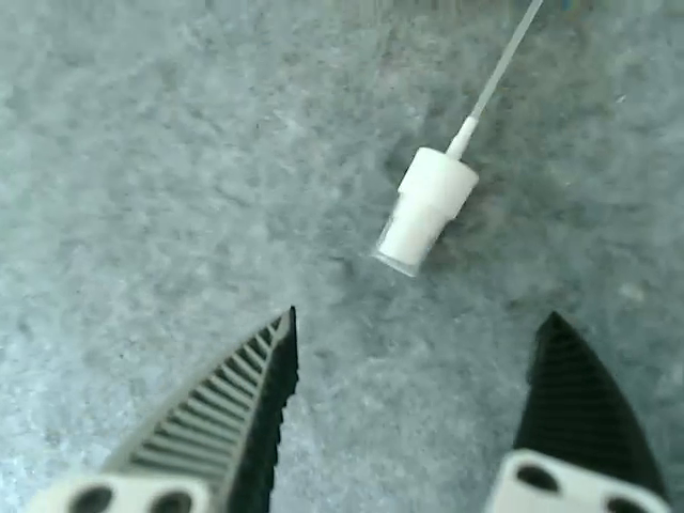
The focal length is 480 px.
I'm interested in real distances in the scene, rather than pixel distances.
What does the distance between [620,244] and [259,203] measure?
0.130 meters

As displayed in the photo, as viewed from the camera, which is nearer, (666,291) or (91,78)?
(666,291)

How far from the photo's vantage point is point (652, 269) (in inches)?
6.15

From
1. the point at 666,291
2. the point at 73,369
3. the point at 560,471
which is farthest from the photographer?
the point at 73,369

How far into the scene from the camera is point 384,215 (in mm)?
180

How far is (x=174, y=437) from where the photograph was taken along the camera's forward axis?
0.087 meters

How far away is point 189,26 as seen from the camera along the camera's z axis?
20.6 cm

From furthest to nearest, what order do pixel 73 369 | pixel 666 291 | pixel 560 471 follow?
pixel 73 369 > pixel 666 291 > pixel 560 471

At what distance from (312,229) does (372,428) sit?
0.078 metres

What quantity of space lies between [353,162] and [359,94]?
1.03 inches

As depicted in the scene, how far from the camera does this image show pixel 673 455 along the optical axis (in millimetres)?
153

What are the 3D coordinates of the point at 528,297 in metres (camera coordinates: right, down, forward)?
(0.064, 0.011, 0.166)

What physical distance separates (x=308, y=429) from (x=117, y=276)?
105 millimetres

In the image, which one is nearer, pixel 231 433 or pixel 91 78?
pixel 231 433

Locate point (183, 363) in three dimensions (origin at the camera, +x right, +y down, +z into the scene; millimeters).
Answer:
(-65, 40, 198)

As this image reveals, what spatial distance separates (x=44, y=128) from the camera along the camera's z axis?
22.3 centimetres

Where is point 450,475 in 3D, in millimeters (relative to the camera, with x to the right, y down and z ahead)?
(38, 74, 171)

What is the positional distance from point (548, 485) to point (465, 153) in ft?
0.412

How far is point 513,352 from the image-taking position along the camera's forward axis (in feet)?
0.546

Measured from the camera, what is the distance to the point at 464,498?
17.0 centimetres

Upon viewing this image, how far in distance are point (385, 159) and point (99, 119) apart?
5.14 inches

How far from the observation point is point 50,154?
0.221 m
